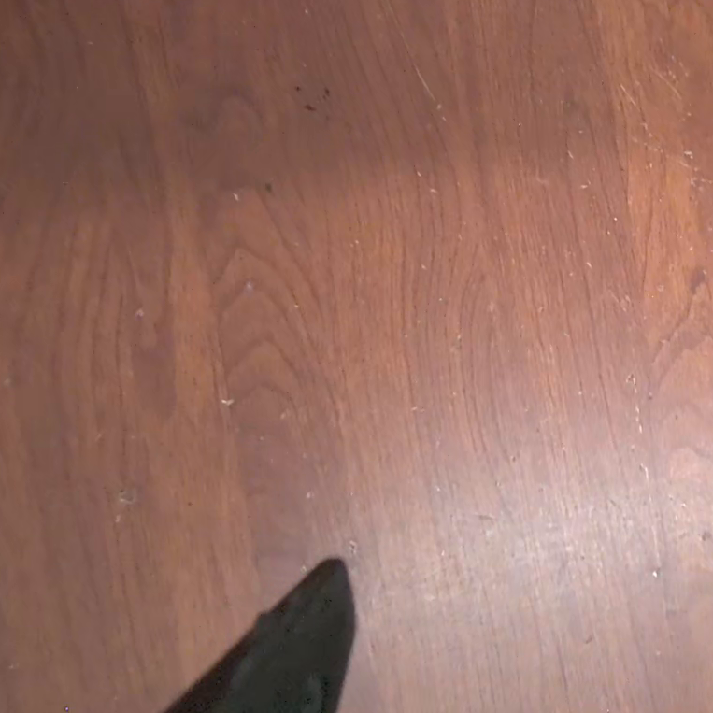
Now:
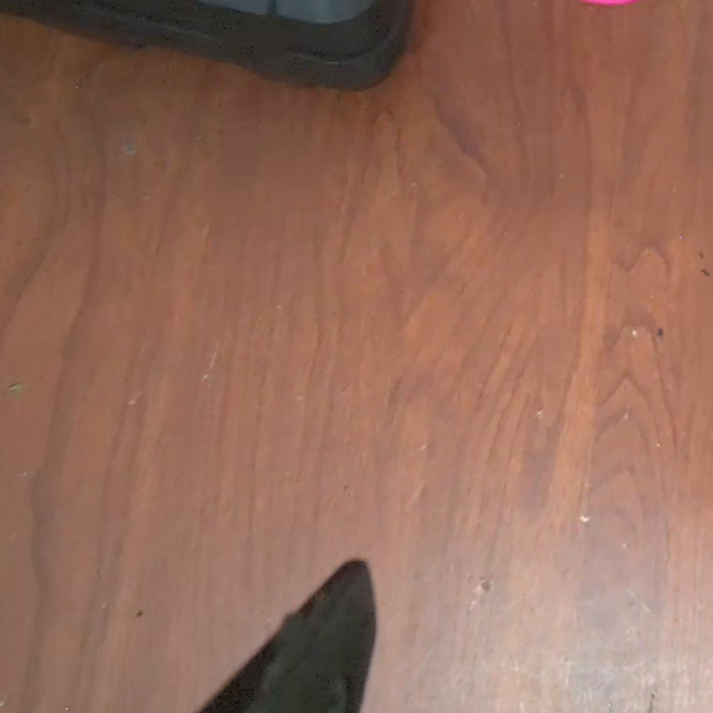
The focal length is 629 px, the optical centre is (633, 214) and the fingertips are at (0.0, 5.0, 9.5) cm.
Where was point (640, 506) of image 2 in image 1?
[291, 371]
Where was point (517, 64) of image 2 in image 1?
out of view
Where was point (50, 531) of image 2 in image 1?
out of view
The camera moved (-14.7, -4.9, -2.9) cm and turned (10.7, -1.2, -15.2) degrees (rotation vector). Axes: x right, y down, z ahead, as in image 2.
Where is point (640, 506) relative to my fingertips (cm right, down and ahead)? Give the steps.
In image 1: (291, 371)
Lens distortion: small
Without the rotation = (291, 371) rotated by (-10.7, 1.2, 15.2) degrees = (244, 398)
Shift in x = 244 − 640 = -396 px
Pixels from centre = 244 − 633 = -389 px
Depth = (focal length × move right − pixels from centre × move ahead) ÷ shift = (629 × (-14.7) − (-389) × (-2.9)) ÷ (-396) = (-9246.3 − 1128.1) ÷ (-396) = -10374.4 ÷ (-396) = 26.2 cm
Right of the camera ≈ 0.3 cm
Down from the camera ≈ 11.4 cm
Offset = (right, down, depth) − fingertips = (0.3, 11.4, 26.2) − (0.0, 5.0, 9.5) = (0.3, 6.4, 16.7) cm
Between the fingers? no
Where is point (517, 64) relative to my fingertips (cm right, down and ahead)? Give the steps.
In image 1: out of view, so can't triangulate
Depth ≈ 27.9 cm
Right of the camera ≈ -5.2 cm
Down from the camera ≈ -6.2 cm
Offset = (right, down, depth) − fingertips = (-5.2, -6.2, 27.9) − (0.0, 5.0, 9.5) = (-5.2, -11.2, 18.4) cm
Between the fingers? no
